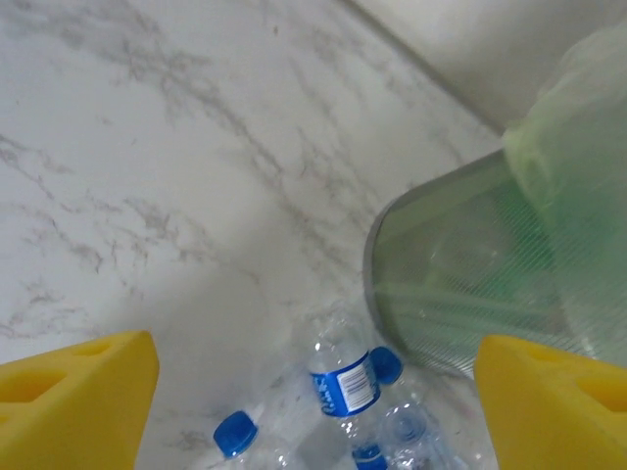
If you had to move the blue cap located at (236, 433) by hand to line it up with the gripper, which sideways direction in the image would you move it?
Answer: right
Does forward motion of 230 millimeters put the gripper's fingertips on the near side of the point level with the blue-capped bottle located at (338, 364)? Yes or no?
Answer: no
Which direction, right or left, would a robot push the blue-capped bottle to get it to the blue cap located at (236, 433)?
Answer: left
